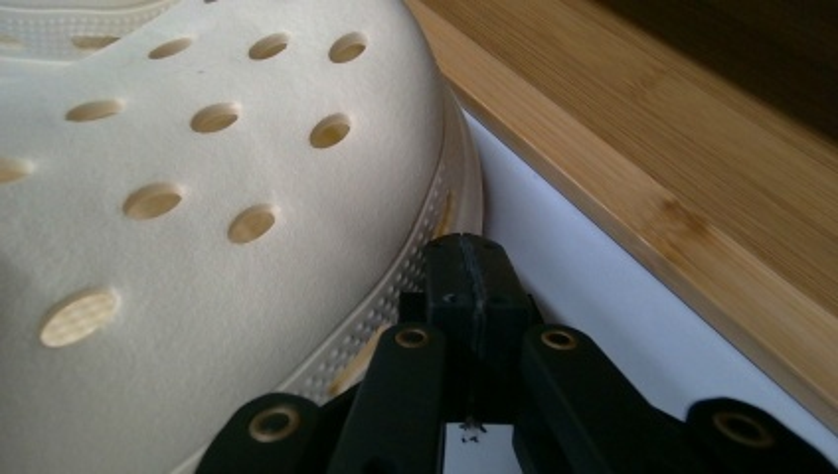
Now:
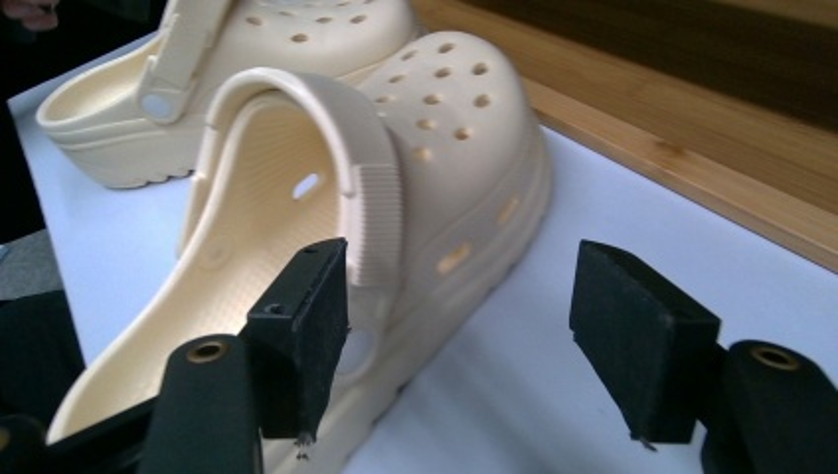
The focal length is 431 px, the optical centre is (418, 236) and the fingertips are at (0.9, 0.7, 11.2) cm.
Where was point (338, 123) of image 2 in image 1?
out of view
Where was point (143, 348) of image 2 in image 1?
out of view
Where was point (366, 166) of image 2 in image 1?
out of view
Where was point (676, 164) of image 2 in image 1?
[690, 254]
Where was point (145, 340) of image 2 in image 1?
out of view
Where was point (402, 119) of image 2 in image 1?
[94, 186]
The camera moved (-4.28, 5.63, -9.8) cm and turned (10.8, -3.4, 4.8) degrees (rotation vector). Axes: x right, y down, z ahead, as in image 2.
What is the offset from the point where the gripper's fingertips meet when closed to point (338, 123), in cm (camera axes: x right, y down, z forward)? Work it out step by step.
Same point in image 1: out of view, so can't triangulate
Estimated depth: about 12.7 cm
Right of the camera = (x - centre x) * depth / focal length = (338 - 418) * 12.7 / 431 = -2.4 cm
Down from the camera = (y - centre y) * depth / focal length = (123 - 236) * 12.7 / 431 = -3.3 cm
From the fingertips = (right, down, depth) - fingertips = (-2.4, -3.3, 12.7) - (0.9, 0.7, 11.2) = (-3.3, -4.0, 1.5) cm
Is that point where the fingertips would close? no
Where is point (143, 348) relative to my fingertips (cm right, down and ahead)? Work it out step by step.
Same point in image 1: out of view, so can't triangulate
Estimated depth: about 17.2 cm
Right of the camera = (x - centre x) * depth / focal length = (143 - 418) * 17.2 / 431 = -11.0 cm
Down from the camera = (y - centre y) * depth / focal length = (348 - 236) * 17.2 / 431 = 4.5 cm
From the fingertips = (right, down, depth) - fingertips = (-11.0, 4.5, 17.2) - (0.9, 0.7, 11.2) = (-11.9, 3.8, 6.0) cm
Is that point where the fingertips would close? no
